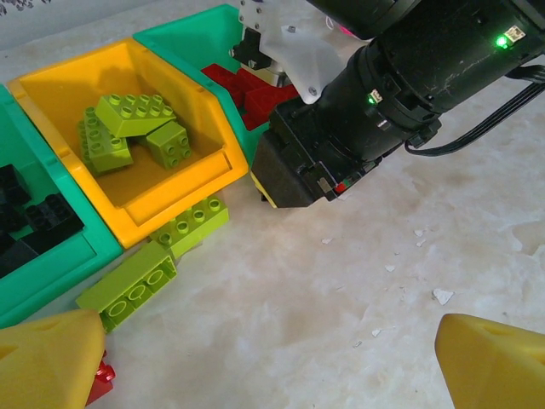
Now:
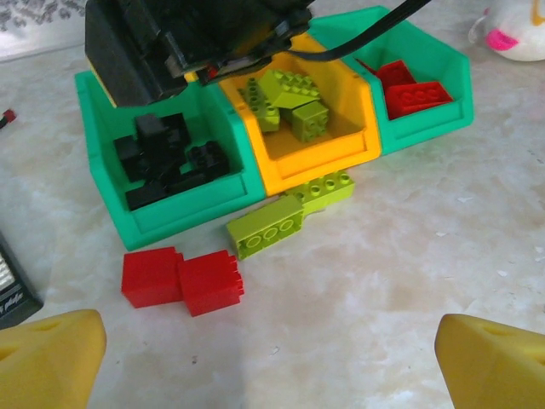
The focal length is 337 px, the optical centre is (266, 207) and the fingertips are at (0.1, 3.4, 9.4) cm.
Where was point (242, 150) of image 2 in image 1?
[75, 205]
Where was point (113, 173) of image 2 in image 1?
out of view
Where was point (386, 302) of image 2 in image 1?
[280, 336]
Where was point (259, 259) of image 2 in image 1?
[131, 325]
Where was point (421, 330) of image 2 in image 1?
[321, 357]
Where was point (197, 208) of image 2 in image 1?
[32, 289]
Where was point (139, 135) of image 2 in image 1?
out of view
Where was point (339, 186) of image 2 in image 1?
[209, 215]
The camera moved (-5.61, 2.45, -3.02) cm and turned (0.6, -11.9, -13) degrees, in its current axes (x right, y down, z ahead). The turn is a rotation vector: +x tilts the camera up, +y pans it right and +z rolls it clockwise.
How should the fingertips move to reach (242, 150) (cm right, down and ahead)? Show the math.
Same point in image 1: (75, 205)
Lens distortion: small
With the camera's turn undone = (75, 205) rotated by (-0.6, 11.9, 13) degrees = (163, 177)
Parallax in x = 163 - 242 = -79 px
Pixels from centre = 163 - 266 = -103 px
Depth = (focal length * move right - pixels from centre * move ahead) / parallax = (337 * (-5.61) - (-103) * (-3.02)) / (-79) = (-1890.57 - 311.06) / (-79) = -2201.63 / (-79) = 27.9 cm
Right of the camera = (x - centre x) * depth / focal length = (242 - 266) * 27.9 / 337 = -2.0 cm
Down from the camera = (y - centre y) * depth / focal length = (150 - 207) * 27.9 / 337 = -4.7 cm
From the fingertips = (right, down, depth) - fingertips = (-2.0, -4.7, 27.9) - (0.1, 3.4, 9.4) = (-2.1, -8.1, 18.5) cm
Between the fingers? no
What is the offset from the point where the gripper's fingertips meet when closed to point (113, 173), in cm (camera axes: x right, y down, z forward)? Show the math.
Same point in image 1: out of view, so can't triangulate
Estimated depth: about 26.5 cm
Right of the camera: about -12.2 cm
Down from the camera: about -2.7 cm
From the fingertips = (right, down, depth) - fingertips = (-12.2, -2.7, 26.5) - (0.1, 3.4, 9.4) = (-12.3, -6.1, 17.1) cm
Between the fingers? no
